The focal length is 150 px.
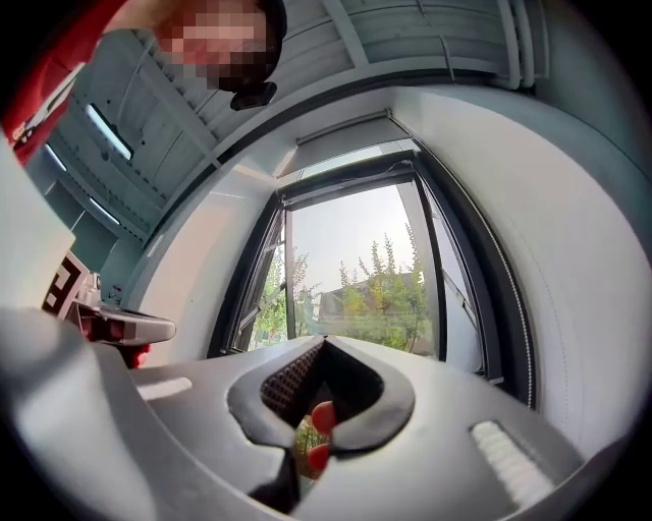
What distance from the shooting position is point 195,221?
384 millimetres

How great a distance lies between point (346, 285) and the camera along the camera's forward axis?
26.45 inches

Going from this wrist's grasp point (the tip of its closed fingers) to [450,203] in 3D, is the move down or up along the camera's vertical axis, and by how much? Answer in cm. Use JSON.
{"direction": "up", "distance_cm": 22.0}

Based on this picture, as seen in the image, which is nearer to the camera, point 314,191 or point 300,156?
point 314,191

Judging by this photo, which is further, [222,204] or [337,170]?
[337,170]

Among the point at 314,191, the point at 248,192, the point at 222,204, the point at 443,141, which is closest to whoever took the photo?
the point at 443,141

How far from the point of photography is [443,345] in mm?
444

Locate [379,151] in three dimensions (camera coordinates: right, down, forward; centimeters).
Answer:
(24.4, -49.5, 58.0)

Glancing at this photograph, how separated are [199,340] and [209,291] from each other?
152mm

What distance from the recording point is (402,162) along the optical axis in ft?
1.756

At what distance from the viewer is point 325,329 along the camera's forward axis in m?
0.679

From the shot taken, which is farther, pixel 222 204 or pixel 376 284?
pixel 376 284

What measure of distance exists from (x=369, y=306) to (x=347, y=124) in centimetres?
121.6

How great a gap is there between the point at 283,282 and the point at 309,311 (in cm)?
19.0

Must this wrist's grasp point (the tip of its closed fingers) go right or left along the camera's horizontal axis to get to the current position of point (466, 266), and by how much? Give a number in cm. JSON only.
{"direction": "right", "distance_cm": 31.5}

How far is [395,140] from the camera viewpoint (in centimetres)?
55.5

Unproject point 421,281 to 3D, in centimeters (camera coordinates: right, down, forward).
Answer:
(38.4, 7.4, 55.6)

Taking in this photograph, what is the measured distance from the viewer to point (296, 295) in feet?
2.484

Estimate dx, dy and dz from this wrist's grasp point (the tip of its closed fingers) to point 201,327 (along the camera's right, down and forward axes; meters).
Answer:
(-0.360, 0.140, 0.266)

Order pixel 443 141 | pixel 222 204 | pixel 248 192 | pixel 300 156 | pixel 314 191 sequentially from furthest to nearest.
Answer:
1. pixel 300 156
2. pixel 314 191
3. pixel 248 192
4. pixel 222 204
5. pixel 443 141

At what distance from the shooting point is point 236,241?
1.773ft

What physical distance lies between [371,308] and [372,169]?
594 millimetres

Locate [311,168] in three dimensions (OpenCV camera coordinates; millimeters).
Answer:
(-68, -487, 728)

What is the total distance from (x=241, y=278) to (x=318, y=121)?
3.978 feet

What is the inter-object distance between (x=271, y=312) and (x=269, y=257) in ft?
0.818

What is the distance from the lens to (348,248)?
0.691 meters

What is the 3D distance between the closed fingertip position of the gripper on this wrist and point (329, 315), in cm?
60.5
